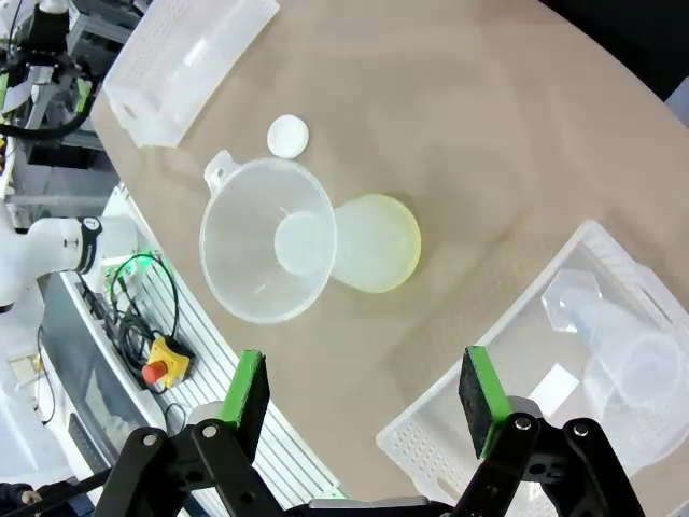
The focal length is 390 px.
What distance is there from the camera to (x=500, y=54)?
1.178 feet

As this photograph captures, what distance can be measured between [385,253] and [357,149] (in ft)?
0.411

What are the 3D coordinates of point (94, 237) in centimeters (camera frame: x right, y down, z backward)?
(-52.1, -5.8, -69.1)

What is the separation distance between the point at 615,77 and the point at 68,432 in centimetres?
154.2

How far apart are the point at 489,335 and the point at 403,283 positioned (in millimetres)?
109

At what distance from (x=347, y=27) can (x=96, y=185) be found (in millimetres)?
2239

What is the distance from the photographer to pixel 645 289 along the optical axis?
0.268 metres

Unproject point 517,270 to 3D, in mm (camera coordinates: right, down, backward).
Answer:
(172, 5, -370)

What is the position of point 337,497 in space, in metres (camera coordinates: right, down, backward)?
(-0.017, 0.419, -0.625)

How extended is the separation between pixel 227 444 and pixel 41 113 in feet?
5.934

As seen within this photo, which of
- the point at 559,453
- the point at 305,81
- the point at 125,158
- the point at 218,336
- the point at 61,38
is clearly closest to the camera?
the point at 559,453

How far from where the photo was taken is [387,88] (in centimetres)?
41.4

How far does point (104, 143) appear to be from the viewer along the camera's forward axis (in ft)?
2.126

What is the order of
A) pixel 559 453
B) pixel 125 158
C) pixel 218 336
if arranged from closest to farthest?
pixel 559 453 → pixel 125 158 → pixel 218 336

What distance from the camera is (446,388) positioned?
405mm

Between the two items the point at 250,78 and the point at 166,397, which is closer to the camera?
the point at 250,78

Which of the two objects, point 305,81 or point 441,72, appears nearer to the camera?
point 441,72

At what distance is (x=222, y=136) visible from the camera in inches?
20.27

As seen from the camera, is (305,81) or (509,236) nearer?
(509,236)

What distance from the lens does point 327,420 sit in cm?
46.6

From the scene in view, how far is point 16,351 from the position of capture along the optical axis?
1888 mm

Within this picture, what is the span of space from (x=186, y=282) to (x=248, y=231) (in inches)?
13.11

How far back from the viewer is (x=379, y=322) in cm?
43.3
